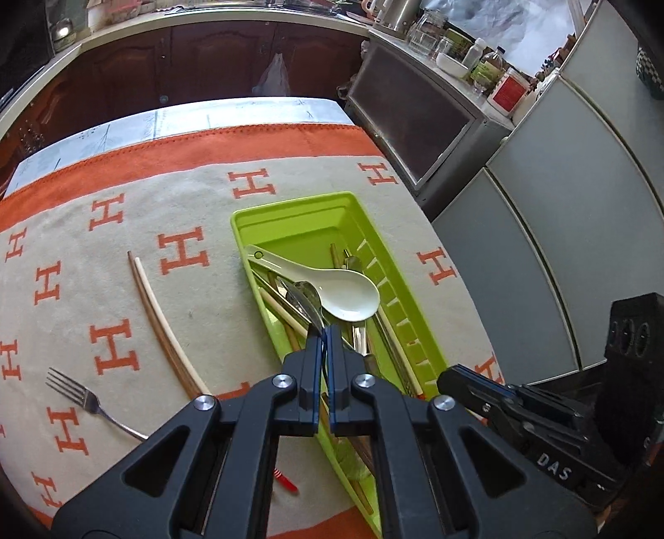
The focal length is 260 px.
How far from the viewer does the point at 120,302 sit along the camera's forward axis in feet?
0.548

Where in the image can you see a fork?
[88, 400]

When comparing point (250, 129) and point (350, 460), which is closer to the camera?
point (350, 460)

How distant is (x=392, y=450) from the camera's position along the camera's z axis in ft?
0.162

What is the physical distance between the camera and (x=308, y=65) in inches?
30.54

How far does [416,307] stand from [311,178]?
0.191 meters

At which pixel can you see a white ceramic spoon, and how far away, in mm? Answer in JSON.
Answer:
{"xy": [333, 286], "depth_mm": 213}

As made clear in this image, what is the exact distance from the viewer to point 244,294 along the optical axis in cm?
20.6

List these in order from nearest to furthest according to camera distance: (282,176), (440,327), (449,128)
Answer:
(440,327)
(282,176)
(449,128)

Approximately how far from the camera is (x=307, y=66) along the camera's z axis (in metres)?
0.782

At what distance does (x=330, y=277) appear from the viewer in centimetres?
21.4

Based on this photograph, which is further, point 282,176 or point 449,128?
point 449,128

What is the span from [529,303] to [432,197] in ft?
1.355

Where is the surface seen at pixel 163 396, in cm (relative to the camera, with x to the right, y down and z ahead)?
(-12.4, 10.4, 14.6)

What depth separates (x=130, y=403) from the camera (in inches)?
5.22

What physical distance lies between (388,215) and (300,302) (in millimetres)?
168

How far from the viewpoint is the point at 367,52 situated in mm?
746

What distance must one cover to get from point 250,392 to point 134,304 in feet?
0.558

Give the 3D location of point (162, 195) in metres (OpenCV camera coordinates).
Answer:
(-0.175, -0.070, 0.227)
